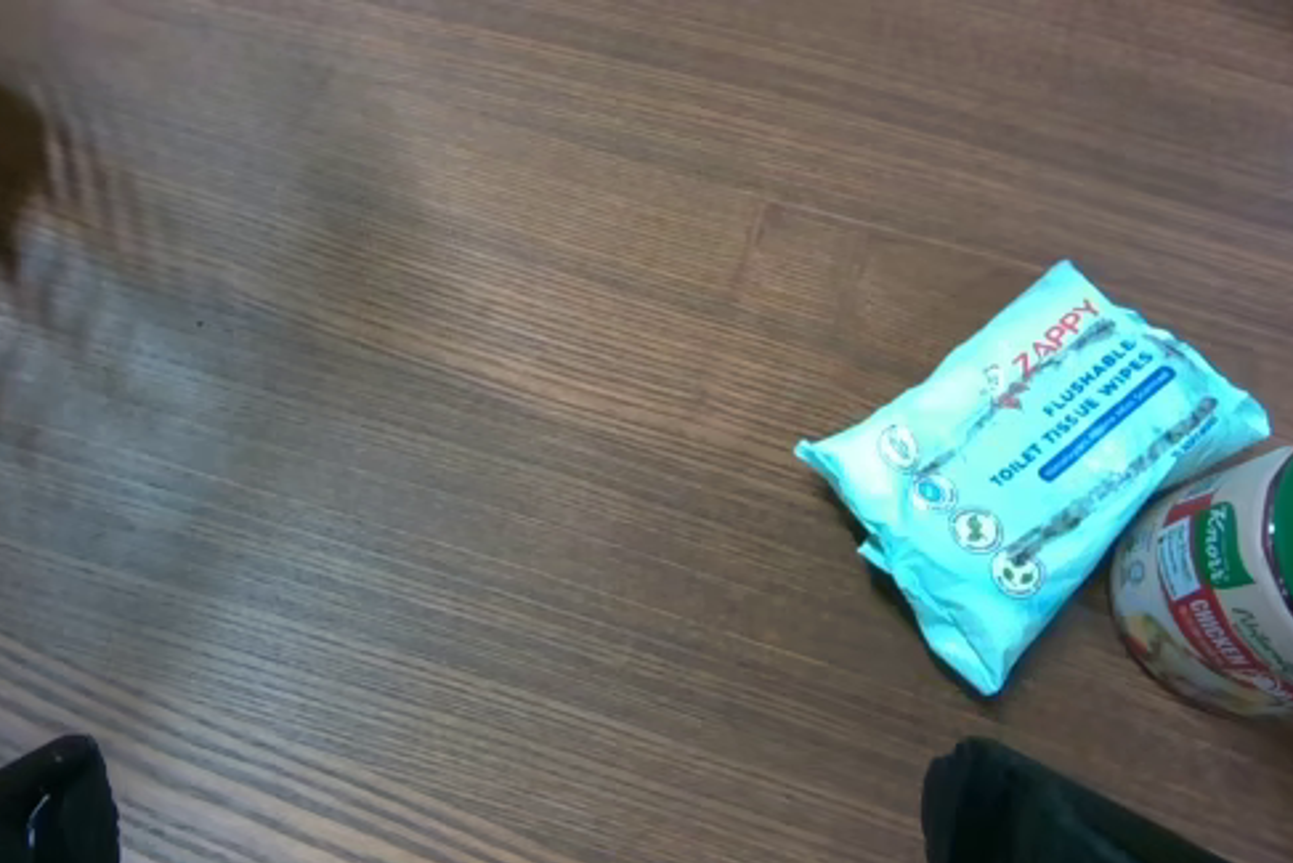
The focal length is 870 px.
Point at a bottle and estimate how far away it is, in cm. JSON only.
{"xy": [1249, 558], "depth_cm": 20.5}
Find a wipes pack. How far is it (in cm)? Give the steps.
Location: (994, 476)
Endpoints: (891, 574), (1151, 327)
Size in pixels = sqrt((1151 - 891)^2 + (574 - 327)^2) = 359 px
Actual size: about 10.6 cm
Depth = focal length * actual size / size in pixels = 870 * 10.6 / 359 = 25.7 cm
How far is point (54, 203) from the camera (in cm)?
29.9
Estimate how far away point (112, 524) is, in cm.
26.4
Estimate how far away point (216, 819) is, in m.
0.239
